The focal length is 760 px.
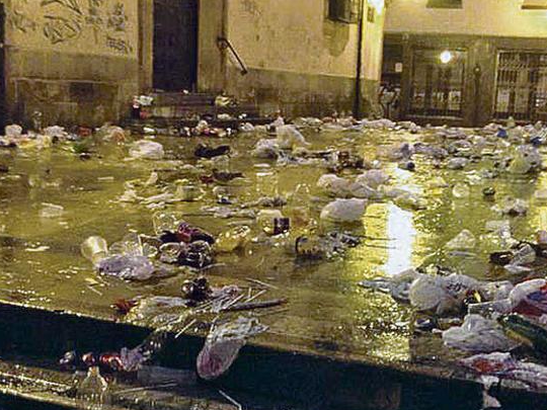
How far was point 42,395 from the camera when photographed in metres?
2.48

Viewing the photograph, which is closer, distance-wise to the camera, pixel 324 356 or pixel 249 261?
pixel 324 356

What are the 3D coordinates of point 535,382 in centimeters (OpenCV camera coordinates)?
(77, 52, 218)

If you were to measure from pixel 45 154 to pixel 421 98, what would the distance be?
753 inches

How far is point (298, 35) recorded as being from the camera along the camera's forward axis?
17.2 meters

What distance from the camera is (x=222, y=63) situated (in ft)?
47.2

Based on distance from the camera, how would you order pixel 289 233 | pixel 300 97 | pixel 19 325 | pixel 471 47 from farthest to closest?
pixel 471 47 → pixel 300 97 → pixel 289 233 → pixel 19 325

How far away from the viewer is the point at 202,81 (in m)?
14.2

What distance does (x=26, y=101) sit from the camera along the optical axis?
987 cm

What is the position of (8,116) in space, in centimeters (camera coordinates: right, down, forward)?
(-328, -109, 962)

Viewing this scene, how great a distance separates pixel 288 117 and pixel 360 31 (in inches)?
187

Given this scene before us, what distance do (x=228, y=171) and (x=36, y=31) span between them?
4.51 meters

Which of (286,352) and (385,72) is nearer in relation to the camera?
(286,352)

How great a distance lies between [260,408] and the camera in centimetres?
237

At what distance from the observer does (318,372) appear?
7.79 feet

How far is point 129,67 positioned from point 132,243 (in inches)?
340

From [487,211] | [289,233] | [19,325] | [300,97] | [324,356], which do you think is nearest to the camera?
[324,356]

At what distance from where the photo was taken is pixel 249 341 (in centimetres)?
248

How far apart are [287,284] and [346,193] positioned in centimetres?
270

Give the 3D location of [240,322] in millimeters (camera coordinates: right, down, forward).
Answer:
(-114, 409, 2641)

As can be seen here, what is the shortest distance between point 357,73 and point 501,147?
9.88 meters

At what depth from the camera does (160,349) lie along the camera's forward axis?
2.59 metres

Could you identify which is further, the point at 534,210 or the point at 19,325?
the point at 534,210
